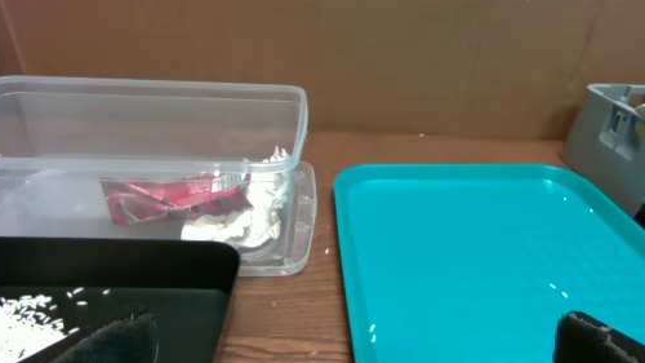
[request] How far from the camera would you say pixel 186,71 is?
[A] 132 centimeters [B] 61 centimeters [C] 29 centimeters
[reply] B
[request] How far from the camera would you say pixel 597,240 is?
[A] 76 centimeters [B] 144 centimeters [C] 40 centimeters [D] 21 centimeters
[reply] C
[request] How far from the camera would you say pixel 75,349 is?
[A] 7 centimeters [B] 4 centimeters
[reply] A
